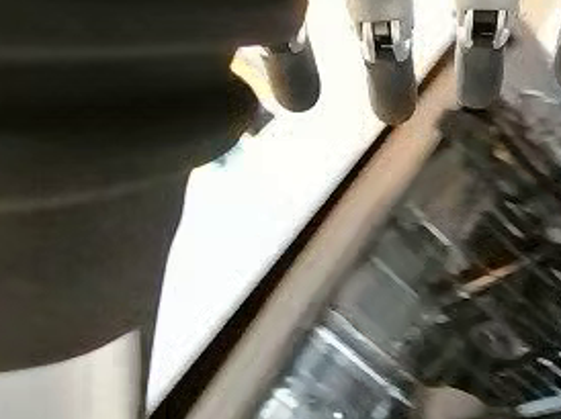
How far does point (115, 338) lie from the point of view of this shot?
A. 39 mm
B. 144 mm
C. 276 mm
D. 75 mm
D. 75 mm
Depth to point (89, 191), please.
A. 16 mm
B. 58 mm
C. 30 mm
B. 58 mm
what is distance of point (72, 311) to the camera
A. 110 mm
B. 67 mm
B. 67 mm
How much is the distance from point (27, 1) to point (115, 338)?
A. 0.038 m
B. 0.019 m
A. 0.038 m
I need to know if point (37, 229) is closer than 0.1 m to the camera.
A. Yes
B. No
A. Yes
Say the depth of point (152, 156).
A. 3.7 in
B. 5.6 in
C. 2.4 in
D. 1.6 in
C. 2.4 in
